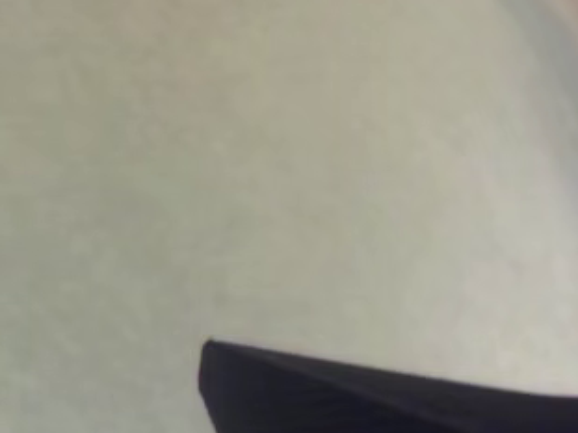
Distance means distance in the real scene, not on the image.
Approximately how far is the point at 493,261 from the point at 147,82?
20.1 cm

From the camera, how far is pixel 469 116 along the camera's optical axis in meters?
0.35

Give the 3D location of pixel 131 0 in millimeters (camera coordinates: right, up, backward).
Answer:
(-61, 88, -247)

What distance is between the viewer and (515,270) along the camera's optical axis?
0.34m

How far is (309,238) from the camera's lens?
261mm

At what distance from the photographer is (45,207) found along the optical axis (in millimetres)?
202

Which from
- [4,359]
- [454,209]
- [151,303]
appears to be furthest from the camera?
[454,209]

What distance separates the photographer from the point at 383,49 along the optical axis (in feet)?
1.07

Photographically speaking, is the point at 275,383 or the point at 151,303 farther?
the point at 151,303

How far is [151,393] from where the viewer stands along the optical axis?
0.20 m

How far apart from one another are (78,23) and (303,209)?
0.380 feet

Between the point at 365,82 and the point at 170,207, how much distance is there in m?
0.13

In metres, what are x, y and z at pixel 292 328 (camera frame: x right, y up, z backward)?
(0.003, -0.042, -0.244)

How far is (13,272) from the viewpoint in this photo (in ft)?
0.62

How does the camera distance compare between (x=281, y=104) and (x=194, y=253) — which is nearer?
(x=194, y=253)

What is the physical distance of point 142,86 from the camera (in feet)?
0.78

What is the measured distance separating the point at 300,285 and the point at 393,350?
2.17 inches

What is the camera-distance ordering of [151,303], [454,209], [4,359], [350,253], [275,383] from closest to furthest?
[275,383]
[4,359]
[151,303]
[350,253]
[454,209]

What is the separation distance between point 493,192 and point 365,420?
0.959 ft

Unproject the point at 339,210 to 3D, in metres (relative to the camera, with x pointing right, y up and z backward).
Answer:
(0.022, 0.002, -0.274)

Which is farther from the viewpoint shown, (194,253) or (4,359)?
(194,253)

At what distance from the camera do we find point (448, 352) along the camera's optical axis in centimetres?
29.2

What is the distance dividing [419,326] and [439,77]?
0.14m
